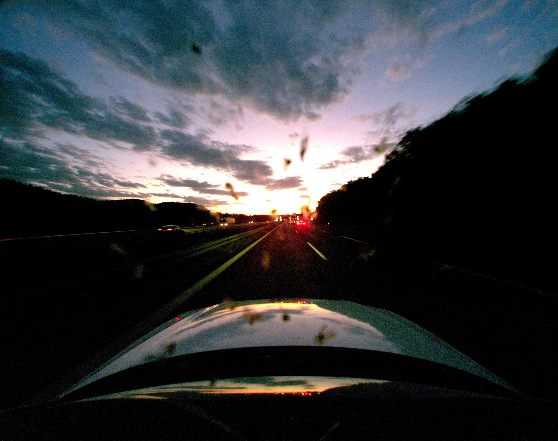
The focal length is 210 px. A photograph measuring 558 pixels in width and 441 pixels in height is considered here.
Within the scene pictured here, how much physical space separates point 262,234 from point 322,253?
1499 cm

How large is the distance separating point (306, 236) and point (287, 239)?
360 centimetres

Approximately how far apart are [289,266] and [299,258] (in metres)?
1.49

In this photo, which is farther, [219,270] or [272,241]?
[272,241]

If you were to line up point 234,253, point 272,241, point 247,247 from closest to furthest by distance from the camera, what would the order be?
point 234,253, point 247,247, point 272,241

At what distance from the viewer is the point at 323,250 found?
412 inches

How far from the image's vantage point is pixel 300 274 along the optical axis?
5.90m

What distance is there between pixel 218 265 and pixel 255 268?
1.48m

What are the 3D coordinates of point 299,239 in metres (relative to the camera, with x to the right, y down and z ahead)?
(1.31, 1.61, 16.39)

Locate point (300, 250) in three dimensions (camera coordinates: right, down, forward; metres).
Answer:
(0.87, 1.56, 10.56)

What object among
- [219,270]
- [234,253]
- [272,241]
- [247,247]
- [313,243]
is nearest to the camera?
[219,270]

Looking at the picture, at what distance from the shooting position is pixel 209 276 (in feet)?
19.0

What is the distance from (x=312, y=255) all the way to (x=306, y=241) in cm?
592

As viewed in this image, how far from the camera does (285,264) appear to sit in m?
7.18

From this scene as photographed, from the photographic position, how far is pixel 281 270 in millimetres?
6403

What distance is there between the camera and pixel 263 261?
767 centimetres

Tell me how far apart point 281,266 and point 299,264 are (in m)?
0.70

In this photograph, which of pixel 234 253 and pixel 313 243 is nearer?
pixel 234 253

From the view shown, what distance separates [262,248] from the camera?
1161cm

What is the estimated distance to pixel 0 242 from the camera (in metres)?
15.6

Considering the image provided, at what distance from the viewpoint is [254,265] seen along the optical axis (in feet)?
23.7

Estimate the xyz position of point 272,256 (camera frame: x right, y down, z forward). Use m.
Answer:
(-0.43, 1.56, 8.81)
